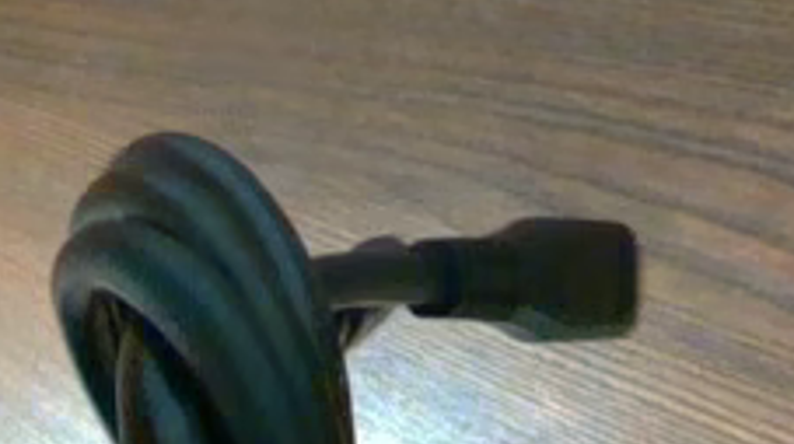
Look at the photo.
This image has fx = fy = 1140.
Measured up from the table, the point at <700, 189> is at 0 millimetres.
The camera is 211 millimetres above the table.
